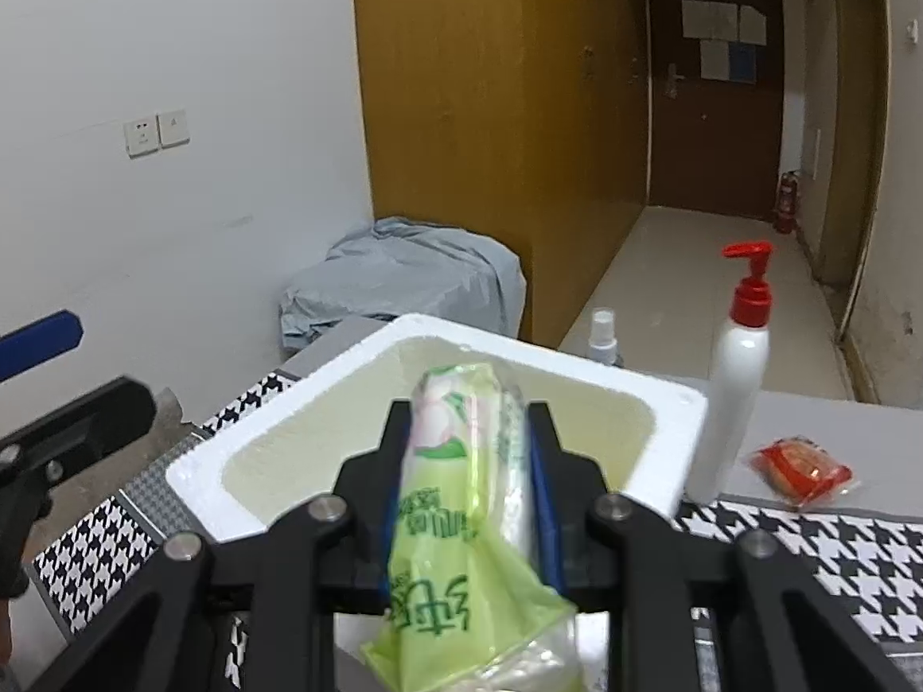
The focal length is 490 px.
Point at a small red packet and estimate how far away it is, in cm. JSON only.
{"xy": [796, 468], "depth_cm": 30.5}
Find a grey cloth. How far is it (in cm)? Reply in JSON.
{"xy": [394, 267], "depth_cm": 137.8}
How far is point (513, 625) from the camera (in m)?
0.064
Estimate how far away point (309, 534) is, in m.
0.070
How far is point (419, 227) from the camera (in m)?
1.578
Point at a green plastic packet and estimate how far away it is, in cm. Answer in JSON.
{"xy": [477, 647], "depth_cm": 6.1}
